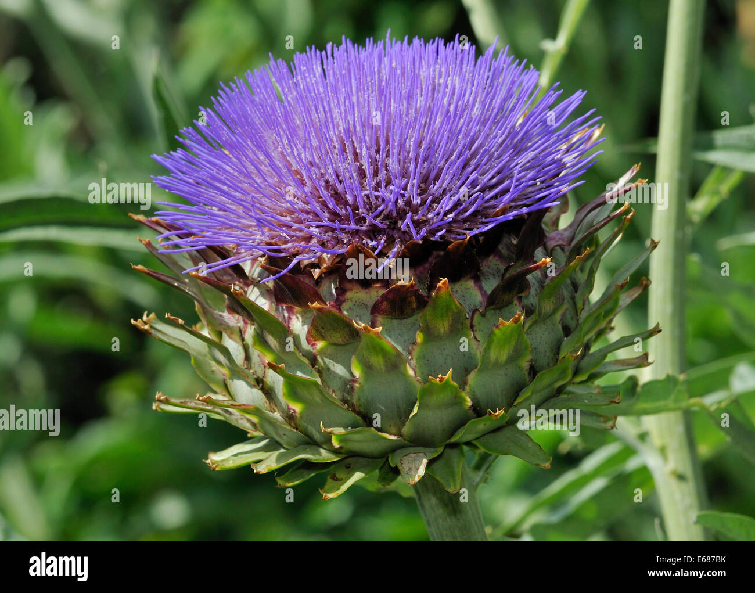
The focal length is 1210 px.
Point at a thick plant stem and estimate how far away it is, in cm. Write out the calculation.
Location: (450, 511)
Edge pixels: (417, 482), (485, 541)
Apparent size = sqrt((485 - 417)^2 + (541 - 482)^2) = 90 px
Actual size: about 2.3 cm
Distance from the camera = focal length * actual size / apparent size = 1210 * 2.3 / 90 = 30.9 cm
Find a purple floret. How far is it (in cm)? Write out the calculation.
Location: (371, 150)
Edge pixels: (157, 183), (595, 120)
Apparent size = sqrt((595 - 157)^2 + (183 - 120)^2) = 443 px
Actual size: about 10.7 cm
Distance from the camera = focal length * actual size / apparent size = 1210 * 10.7 / 443 = 29.2 cm
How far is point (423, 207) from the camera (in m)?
0.29
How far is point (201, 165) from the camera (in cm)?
30.4
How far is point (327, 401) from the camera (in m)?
0.28
